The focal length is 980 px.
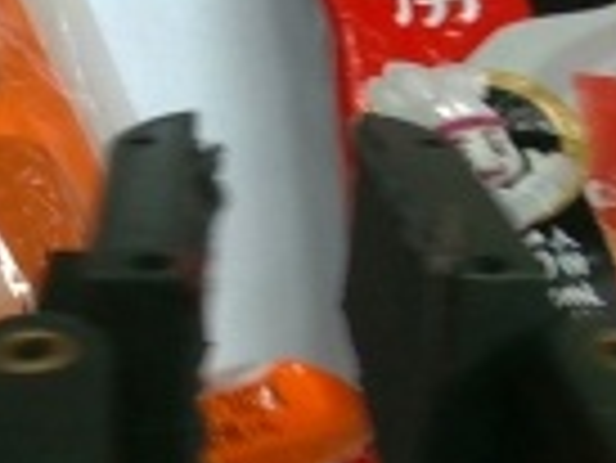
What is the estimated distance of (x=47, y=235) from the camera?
155mm

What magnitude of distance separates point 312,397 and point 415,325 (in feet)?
0.224

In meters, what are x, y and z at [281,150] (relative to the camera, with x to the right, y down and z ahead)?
(-0.006, -0.017, 0.204)

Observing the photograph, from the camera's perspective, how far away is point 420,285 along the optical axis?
8.4cm

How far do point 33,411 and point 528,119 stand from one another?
0.131 meters

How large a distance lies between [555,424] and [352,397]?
8.1cm

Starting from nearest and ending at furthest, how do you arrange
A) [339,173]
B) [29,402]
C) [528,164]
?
[29,402] → [528,164] → [339,173]

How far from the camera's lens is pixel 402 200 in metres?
0.092

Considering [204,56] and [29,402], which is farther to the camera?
[204,56]

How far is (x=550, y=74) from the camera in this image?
0.184 m

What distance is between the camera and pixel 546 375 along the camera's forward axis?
3.06 inches

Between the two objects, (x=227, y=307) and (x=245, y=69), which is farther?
(x=245, y=69)

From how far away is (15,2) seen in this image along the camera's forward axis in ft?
0.642

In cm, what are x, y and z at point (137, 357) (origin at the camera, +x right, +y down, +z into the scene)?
(-1.4, 1.0, 8.0)

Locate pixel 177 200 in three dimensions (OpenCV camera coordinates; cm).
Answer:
(-1.2, -0.3, 9.1)

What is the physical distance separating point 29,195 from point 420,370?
96 mm

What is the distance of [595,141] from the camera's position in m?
0.174

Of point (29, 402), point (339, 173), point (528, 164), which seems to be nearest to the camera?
point (29, 402)

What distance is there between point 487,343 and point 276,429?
69mm

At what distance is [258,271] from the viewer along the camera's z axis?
18.8 centimetres

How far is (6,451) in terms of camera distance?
0.060 meters

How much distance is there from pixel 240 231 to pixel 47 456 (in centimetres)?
13.3

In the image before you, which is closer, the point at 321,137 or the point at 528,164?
the point at 528,164
